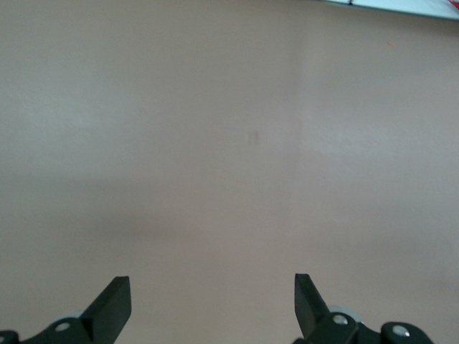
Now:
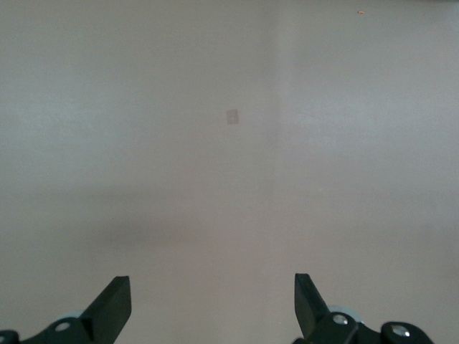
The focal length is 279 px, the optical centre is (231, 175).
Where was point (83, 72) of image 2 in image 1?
[102, 79]
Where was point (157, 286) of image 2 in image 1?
[158, 307]
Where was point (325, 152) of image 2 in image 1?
[344, 182]
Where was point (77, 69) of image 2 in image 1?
[96, 76]
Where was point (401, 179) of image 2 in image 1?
[418, 216]
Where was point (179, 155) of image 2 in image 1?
[194, 172]
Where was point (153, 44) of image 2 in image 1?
[178, 56]
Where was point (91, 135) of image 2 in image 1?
[104, 144]
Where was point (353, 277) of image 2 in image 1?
[361, 313]
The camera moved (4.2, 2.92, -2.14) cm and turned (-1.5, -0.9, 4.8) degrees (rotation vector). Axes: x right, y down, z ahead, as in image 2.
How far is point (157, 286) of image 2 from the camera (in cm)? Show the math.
Same point in image 1: (158, 307)
Lens distortion: small
With the camera's turn undone = (158, 307) rotated by (1.5, 0.9, -4.8) degrees = (174, 303)
Disparity in x = 174 − 157 = 17 px
Pixels from centre = 174 − 231 = -57 px
Depth = (focal length × move right − pixels from centre × move ahead) / disparity = (279 × 4.2 − (-57) × (-2.14)) / 17 = (1171.8 − 121.98) / 17 = 1049.82 / 17 = 61.8 cm
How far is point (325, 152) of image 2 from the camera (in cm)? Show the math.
Same point in image 1: (344, 182)
Lens distortion: small
With the camera's turn undone = (344, 182) rotated by (1.5, 0.9, -4.8) degrees = (349, 165)
Disparity in x = 349 − 325 = 24 px
Pixels from centre = 349 − 231 = 118 px
Depth = (focal length × move right − pixels from centre × move ahead) / disparity = (279 × 4.2 − 118 × (-2.14)) / 24 = (1171.8 − (-252.52)) / 24 = 1424.32 / 24 = 59.3 cm
